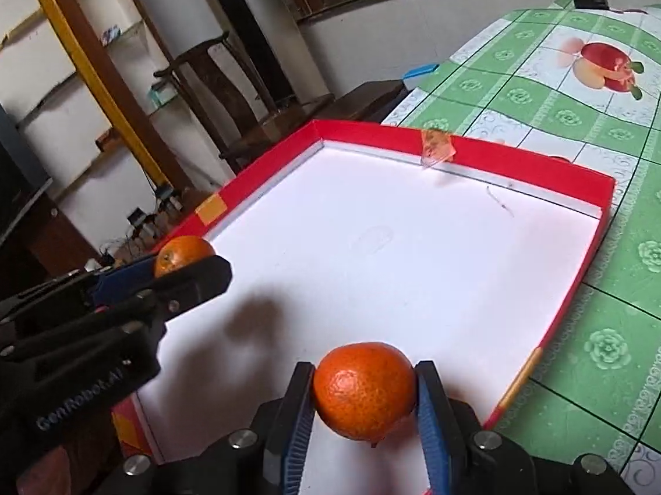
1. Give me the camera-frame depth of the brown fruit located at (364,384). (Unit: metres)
0.103 m.
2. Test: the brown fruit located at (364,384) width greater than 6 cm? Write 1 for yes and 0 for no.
0
